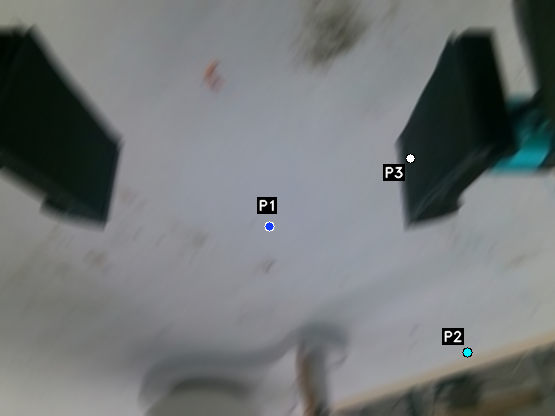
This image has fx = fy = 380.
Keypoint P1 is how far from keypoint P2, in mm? approximately 257 mm
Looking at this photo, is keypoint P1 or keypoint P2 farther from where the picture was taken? keypoint P2
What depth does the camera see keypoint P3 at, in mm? approximately 96 mm
